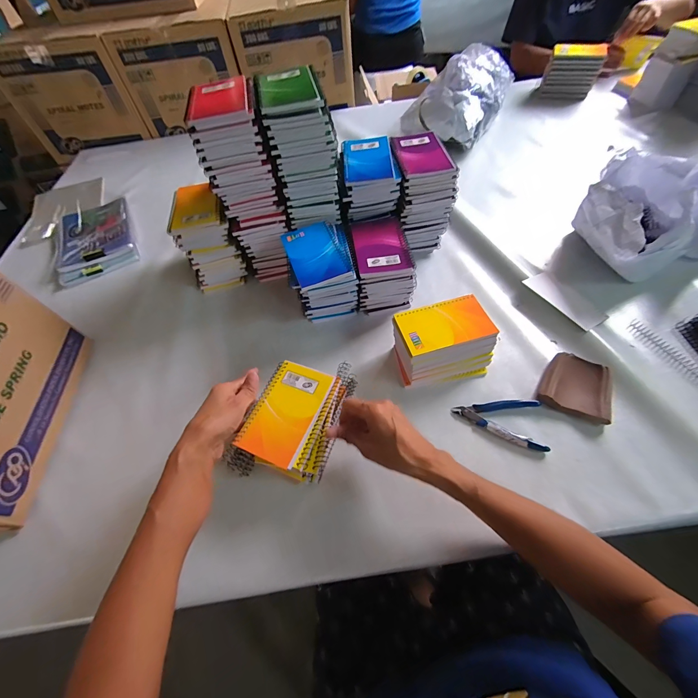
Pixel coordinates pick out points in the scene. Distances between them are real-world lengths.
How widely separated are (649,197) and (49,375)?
1.059m

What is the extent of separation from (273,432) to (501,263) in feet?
1.688

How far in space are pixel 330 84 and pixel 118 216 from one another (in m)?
0.767

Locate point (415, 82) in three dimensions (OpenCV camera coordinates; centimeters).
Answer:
(26.2, -104.7, 124.1)

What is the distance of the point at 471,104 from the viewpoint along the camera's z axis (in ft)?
2.664

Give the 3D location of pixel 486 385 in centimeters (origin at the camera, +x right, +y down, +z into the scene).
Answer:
(21.1, 5.6, 48.6)

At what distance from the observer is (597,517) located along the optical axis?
376 mm

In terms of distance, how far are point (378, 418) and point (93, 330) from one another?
57.5 cm

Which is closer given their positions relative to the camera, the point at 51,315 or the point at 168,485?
the point at 168,485

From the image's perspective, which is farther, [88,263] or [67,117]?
[67,117]

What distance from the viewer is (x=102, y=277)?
679mm

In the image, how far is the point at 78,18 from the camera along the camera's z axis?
0.962 m

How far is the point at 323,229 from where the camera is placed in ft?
1.743

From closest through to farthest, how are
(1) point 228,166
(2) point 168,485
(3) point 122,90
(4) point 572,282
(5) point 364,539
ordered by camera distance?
1. (2) point 168,485
2. (5) point 364,539
3. (1) point 228,166
4. (4) point 572,282
5. (3) point 122,90

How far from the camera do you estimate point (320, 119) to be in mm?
443

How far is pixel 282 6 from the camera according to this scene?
2.871ft

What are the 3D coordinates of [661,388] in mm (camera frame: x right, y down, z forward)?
(447, 57, 452)

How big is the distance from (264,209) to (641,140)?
105.1 cm

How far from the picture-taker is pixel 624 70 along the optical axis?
1029 mm

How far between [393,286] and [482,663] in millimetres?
498

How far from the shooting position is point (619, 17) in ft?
3.656

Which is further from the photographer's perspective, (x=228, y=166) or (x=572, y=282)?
(x=572, y=282)

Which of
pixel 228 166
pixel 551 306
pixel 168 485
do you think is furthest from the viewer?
pixel 551 306
